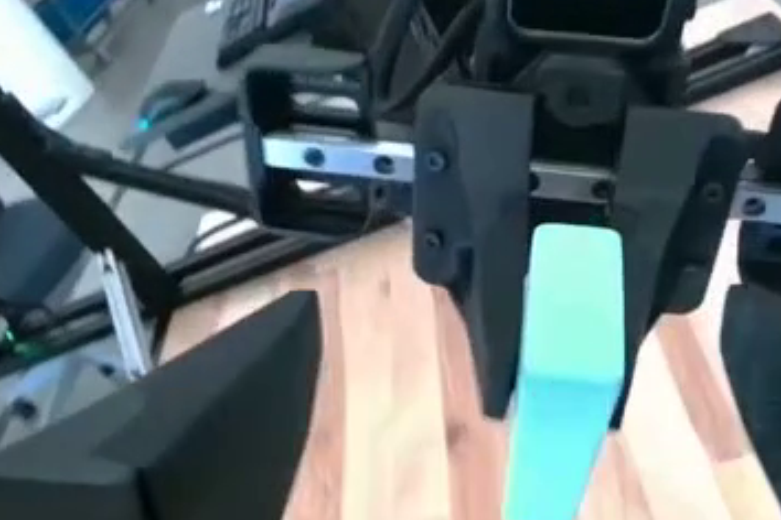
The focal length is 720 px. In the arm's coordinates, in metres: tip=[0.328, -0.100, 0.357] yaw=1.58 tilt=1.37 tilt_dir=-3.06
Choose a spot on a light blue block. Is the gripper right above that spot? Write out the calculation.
Light blue block: at (572, 313)
Spot straight below the gripper: (552, 383)
Error right in the picture ≈ 0.006 m
Error up in the picture ≈ 0.011 m
Picture right, in the arm's axes = (cos(yaw), sin(yaw)) = (cos(1.58), sin(1.58)) = (-0.009, 1.000)
Picture up, in the arm's axes = (-sin(yaw), cos(yaw)) = (-1.000, -0.009)
Move = error right * picture right + error up * picture up = 0.006 * (-0.009, 1.000) + 0.011 * (-1.000, -0.009) = (-0.011, 0.006) m
New position = tip + move = (0.328, -0.100) + (-0.011, 0.006) = (0.317, -0.094) m
Distance to move = sqrt((-0.011)^2 + 0.006^2) = 0.013 m
Lined up (within 0.02 m)? 0.013 < 0.02, so yes
